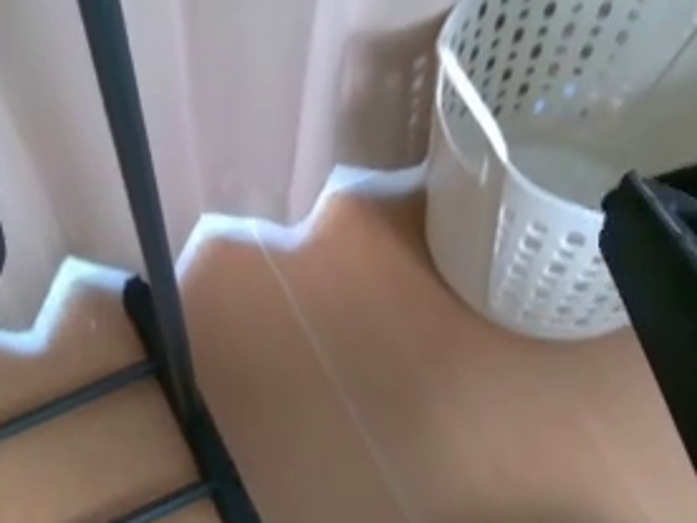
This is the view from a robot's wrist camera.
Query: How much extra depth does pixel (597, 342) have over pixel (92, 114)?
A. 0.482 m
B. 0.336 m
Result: B. 0.336 m
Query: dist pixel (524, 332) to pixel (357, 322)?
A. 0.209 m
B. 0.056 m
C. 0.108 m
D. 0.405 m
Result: A. 0.209 m
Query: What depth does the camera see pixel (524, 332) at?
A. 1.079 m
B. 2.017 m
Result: A. 1.079 m
